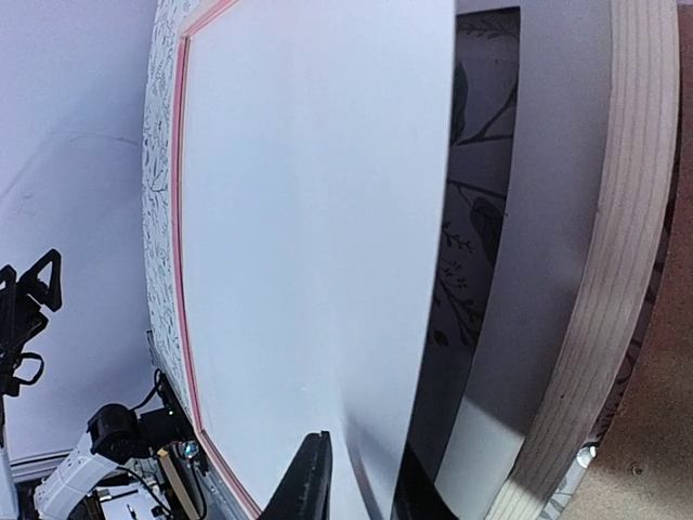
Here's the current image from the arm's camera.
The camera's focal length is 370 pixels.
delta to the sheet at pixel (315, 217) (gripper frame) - Left by 0.015 m, up by 0.037 m and forward by 0.085 m.
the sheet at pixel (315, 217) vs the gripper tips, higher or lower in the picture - Higher.
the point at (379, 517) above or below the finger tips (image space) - Below.
